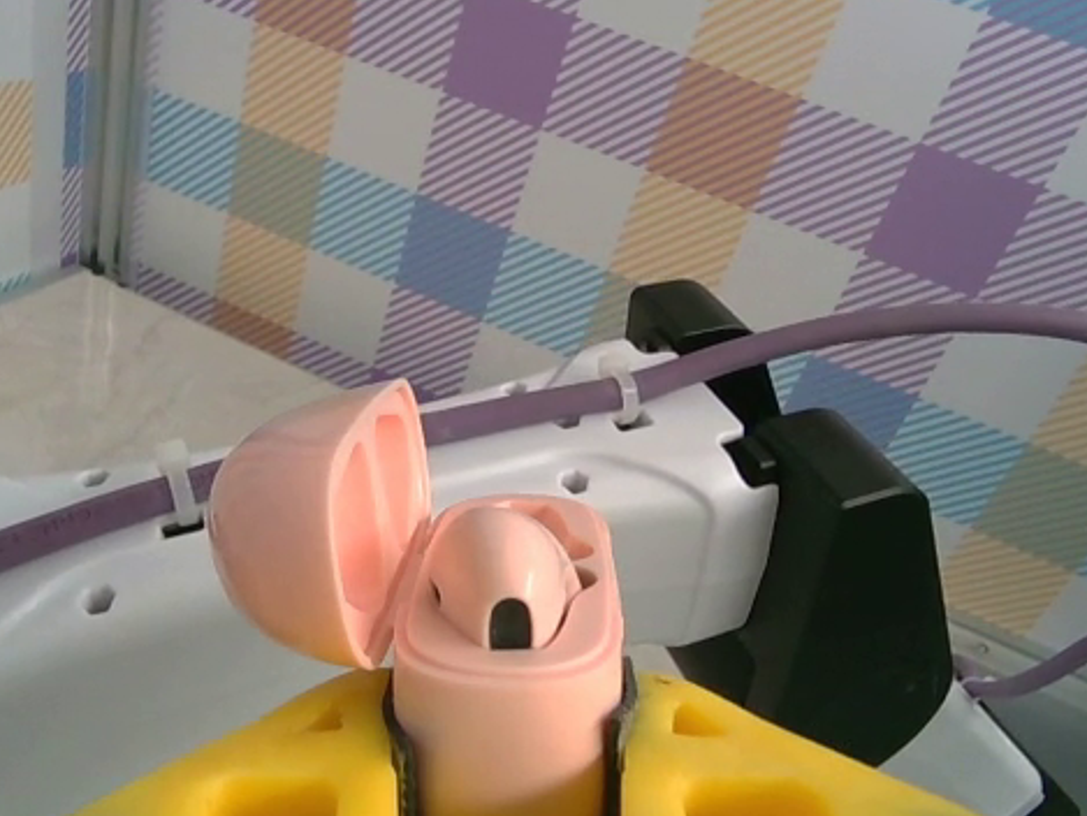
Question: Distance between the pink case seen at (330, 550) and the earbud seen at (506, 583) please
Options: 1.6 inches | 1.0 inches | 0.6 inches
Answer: 0.6 inches

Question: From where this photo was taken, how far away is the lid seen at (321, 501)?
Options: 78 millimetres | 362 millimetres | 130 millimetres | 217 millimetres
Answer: 78 millimetres

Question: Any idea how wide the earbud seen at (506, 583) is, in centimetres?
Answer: 1.3 centimetres

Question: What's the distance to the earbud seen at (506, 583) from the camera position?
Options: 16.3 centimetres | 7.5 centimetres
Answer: 7.5 centimetres

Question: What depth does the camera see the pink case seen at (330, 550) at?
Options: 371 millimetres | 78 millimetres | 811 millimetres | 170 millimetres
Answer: 78 millimetres

